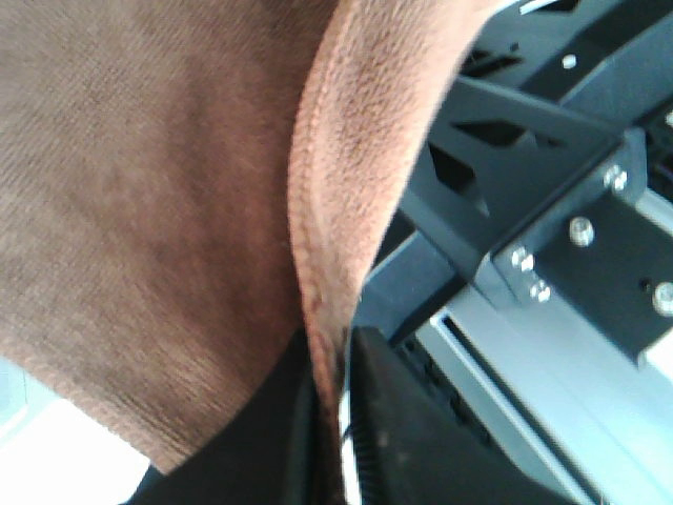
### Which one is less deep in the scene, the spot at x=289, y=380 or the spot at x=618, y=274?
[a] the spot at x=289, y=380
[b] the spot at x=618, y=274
[a] the spot at x=289, y=380

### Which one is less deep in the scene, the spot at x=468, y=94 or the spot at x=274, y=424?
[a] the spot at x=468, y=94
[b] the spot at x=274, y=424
[b] the spot at x=274, y=424

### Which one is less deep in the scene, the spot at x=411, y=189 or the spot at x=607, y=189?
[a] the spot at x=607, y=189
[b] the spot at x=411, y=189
[a] the spot at x=607, y=189

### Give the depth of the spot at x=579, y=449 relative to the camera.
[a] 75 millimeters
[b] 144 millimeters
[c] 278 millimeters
[c] 278 millimeters

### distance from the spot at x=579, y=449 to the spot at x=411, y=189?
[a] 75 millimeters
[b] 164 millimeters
[b] 164 millimeters

